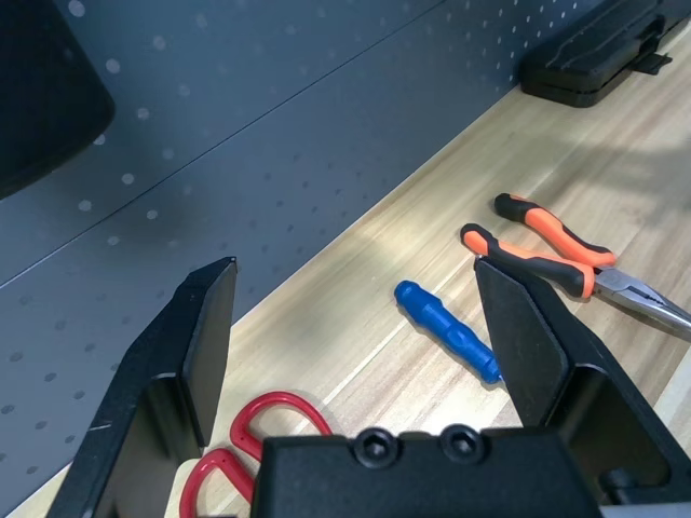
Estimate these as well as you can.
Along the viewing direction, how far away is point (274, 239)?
~0.315 meters
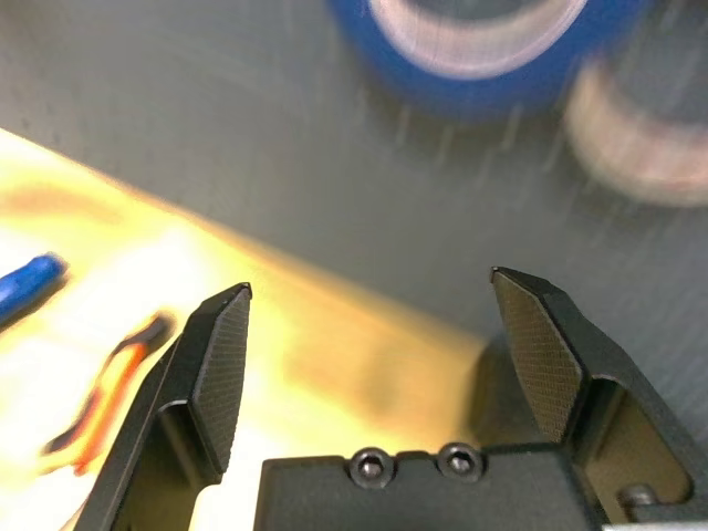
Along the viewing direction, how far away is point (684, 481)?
~0.064 meters
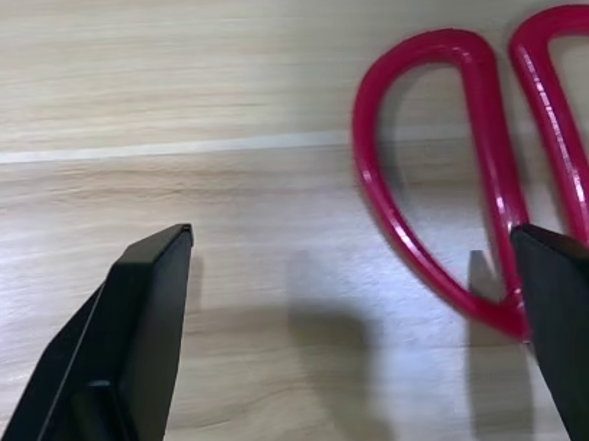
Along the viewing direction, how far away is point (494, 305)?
~0.145 meters
